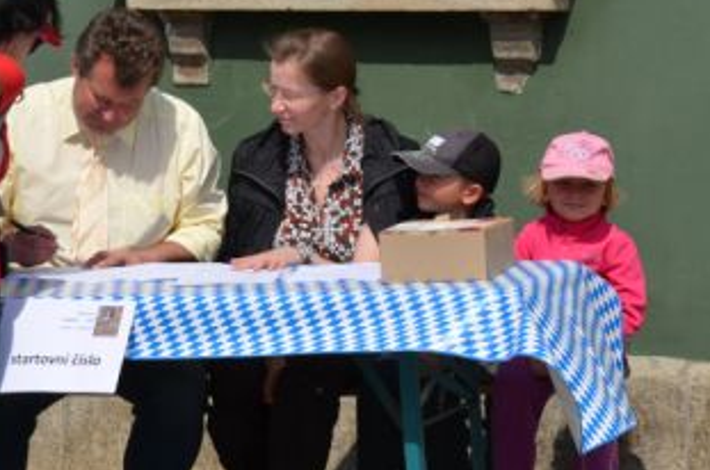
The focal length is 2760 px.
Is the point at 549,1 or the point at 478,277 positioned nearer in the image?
the point at 478,277

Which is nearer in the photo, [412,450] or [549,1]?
[412,450]

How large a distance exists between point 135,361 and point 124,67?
2.37 feet

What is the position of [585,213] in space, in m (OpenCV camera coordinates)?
(0.59, -0.06, 7.13)

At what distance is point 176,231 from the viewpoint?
23.1 ft

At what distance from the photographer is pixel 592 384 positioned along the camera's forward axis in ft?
20.3

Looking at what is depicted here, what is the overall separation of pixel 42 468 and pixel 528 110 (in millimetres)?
2000

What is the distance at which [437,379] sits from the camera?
6.41 m

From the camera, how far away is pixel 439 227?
6.25 metres

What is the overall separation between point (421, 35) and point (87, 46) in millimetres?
1518

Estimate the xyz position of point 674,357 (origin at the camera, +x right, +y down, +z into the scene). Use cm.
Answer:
(89, 34, 773)

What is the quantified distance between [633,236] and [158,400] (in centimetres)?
167

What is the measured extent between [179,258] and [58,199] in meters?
0.35

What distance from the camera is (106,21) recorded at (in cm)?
675

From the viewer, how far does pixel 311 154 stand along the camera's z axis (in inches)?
278

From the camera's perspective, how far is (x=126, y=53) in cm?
672

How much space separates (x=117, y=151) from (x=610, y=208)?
1.31 m

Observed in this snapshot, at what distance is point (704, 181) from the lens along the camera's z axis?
762 cm

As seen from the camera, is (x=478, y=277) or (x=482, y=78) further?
(x=482, y=78)

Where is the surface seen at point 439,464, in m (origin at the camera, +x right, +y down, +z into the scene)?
(0.21, 0.57, 6.88)

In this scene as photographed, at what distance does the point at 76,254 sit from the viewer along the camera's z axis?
6961 millimetres
